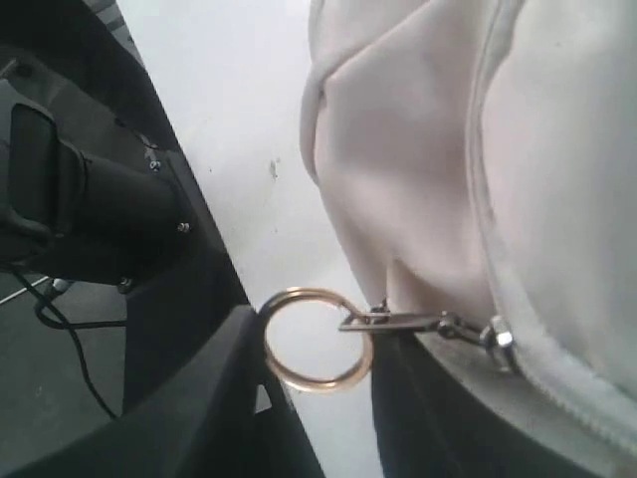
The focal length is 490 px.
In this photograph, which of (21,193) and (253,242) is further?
(253,242)

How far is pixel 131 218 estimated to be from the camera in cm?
36.5

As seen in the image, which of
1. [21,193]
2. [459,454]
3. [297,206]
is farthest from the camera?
[297,206]

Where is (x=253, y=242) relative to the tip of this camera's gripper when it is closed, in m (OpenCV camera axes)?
(-0.048, -0.015, 0.249)

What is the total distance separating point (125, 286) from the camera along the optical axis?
0.41 meters

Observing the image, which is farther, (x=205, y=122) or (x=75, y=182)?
(x=205, y=122)

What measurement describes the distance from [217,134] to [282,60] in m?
0.08

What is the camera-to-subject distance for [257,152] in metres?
0.39

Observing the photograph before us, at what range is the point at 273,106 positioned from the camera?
39.3cm

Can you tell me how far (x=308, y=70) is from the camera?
1.250ft

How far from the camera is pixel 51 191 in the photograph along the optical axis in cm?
30.6

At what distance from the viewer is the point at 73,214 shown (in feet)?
1.05

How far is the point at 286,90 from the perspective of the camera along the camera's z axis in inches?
15.32

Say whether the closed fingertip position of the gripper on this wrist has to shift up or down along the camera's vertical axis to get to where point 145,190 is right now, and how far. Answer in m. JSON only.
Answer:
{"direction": "up", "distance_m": 0.054}

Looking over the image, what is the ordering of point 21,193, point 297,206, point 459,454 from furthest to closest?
point 297,206, point 21,193, point 459,454

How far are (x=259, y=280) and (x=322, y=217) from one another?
67 mm

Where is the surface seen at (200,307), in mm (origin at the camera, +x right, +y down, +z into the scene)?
(-89, 67, 374)

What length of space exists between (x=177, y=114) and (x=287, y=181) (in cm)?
15.5

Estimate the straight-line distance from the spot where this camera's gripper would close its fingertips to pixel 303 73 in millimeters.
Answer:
301

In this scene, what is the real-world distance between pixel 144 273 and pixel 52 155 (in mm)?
132

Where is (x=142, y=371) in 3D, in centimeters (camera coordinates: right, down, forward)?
(-13.9, 12.2, 39.4)

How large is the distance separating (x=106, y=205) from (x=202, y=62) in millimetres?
179

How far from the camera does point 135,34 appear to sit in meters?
0.53

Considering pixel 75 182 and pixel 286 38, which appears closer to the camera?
pixel 75 182

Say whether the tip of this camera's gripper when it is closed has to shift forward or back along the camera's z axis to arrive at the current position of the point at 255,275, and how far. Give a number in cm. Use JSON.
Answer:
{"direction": "forward", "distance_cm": 24.0}

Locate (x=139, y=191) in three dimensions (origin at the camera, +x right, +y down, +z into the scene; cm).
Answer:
(-13.4, -2.1, 37.3)

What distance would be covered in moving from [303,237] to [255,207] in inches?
2.08
